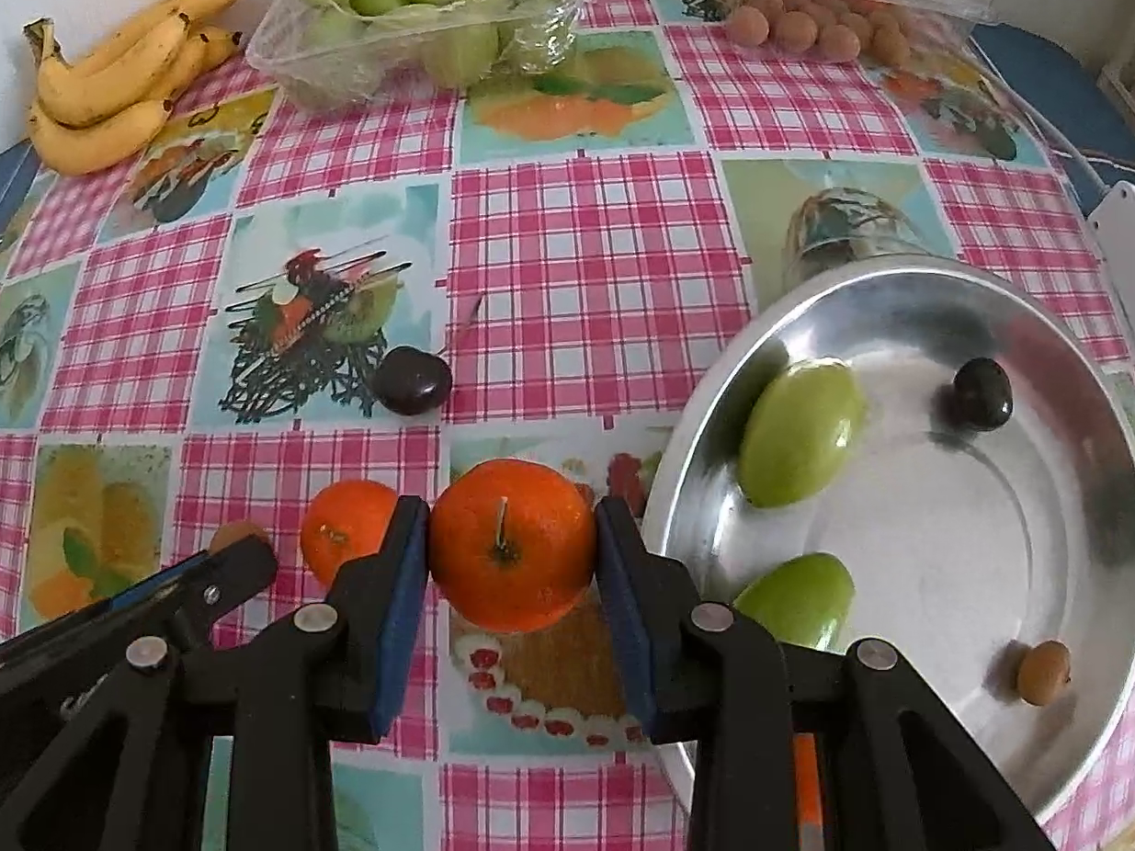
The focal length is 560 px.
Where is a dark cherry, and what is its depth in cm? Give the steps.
Position in the image: (414, 380)
Edge pixels: (376, 370), (447, 395)
Span in the image = √((447 − 376)² + (395 − 370)²) = 75 px
Actual span ≈ 2.8 cm
Depth = focal length × actual span / span in the image = 560 × 2.8 / 75 = 20.9 cm
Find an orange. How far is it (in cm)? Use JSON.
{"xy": [510, 547], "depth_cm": 11.0}
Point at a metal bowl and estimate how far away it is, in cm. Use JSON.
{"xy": [924, 497], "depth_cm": 16.9}
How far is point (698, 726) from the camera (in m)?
0.065
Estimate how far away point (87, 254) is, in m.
0.295
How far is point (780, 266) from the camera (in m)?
0.217
